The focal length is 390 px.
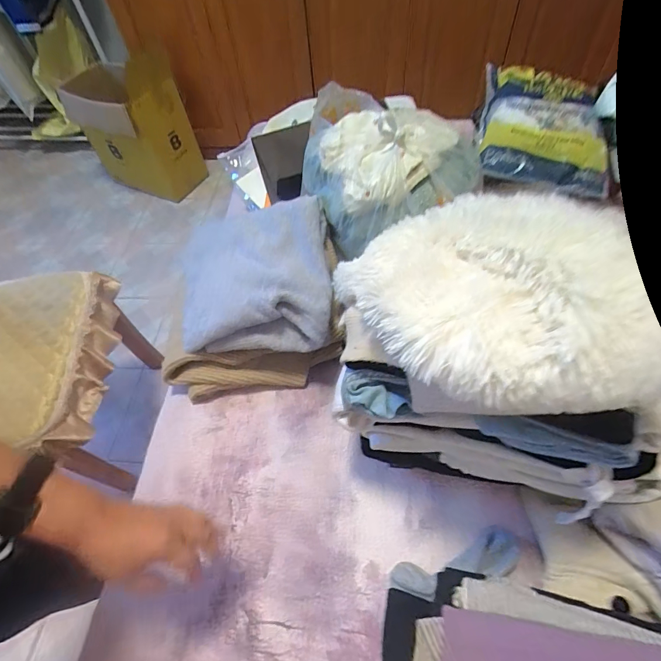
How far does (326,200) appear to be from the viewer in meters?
0.649

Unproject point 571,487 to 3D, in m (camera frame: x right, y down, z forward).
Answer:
(0.290, 0.189, 0.465)

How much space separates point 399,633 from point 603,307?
45.6cm

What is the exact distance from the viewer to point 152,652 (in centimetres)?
48.5

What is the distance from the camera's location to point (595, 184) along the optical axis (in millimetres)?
753

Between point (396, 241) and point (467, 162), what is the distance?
0.337 meters

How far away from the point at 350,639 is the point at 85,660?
0.342 m

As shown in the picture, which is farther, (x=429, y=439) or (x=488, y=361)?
(x=429, y=439)

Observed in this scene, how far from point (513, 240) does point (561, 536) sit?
0.414 metres

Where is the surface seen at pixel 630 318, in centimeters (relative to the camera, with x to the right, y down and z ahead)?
(22.4, -0.9, 28.9)

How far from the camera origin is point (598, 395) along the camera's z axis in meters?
0.293

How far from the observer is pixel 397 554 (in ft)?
1.760

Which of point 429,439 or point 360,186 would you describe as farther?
point 360,186

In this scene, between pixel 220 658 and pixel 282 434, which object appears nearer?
pixel 220 658

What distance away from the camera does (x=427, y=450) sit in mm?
527

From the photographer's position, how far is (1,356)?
0.794 meters

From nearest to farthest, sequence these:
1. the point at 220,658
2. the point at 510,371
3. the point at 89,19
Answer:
the point at 510,371 → the point at 220,658 → the point at 89,19

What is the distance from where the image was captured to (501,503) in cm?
55.6

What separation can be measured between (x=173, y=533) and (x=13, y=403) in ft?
1.866

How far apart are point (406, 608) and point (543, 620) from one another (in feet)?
0.529

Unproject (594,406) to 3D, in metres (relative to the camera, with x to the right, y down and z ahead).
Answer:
(0.205, 0.059, 0.301)

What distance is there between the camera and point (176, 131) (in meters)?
1.519

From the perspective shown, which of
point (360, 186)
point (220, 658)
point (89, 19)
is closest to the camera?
point (220, 658)
